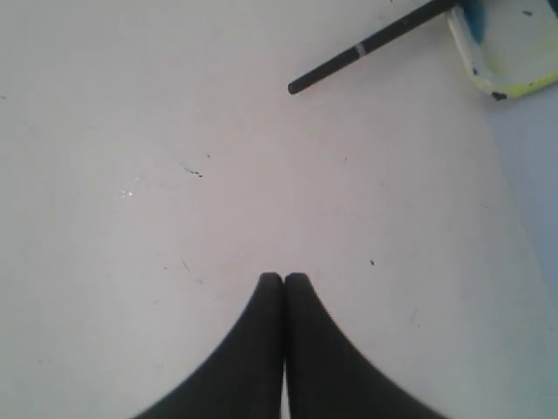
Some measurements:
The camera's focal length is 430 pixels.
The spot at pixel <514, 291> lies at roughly 333 millimetres from the camera.
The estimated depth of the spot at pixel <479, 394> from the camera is 334 millimetres.
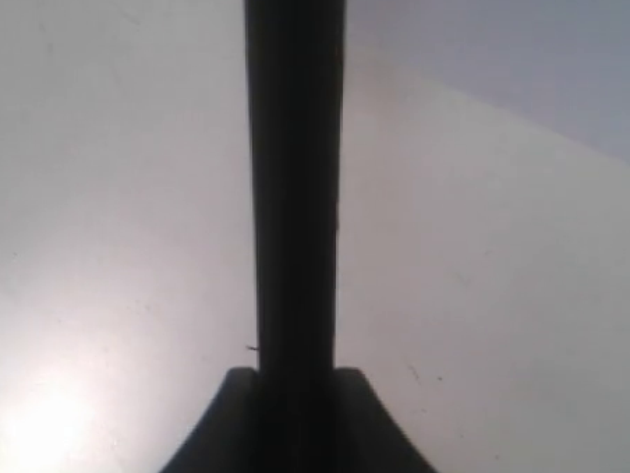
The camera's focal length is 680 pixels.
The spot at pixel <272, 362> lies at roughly 109 millimetres from the camera.
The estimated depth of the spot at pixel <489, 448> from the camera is 230 millimetres.
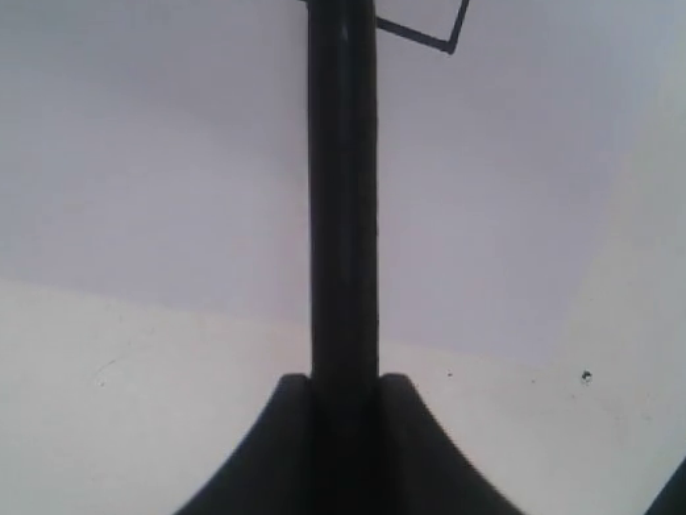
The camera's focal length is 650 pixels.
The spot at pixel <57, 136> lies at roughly 177 millimetres from the camera.
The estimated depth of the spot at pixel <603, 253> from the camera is 241 millimetres.
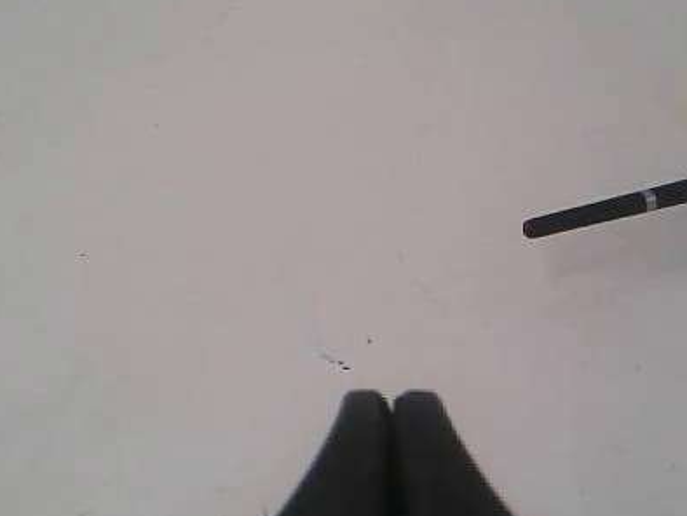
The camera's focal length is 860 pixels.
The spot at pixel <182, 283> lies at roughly 389 millimetres from the camera.
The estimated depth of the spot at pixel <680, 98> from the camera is 455 millimetres.
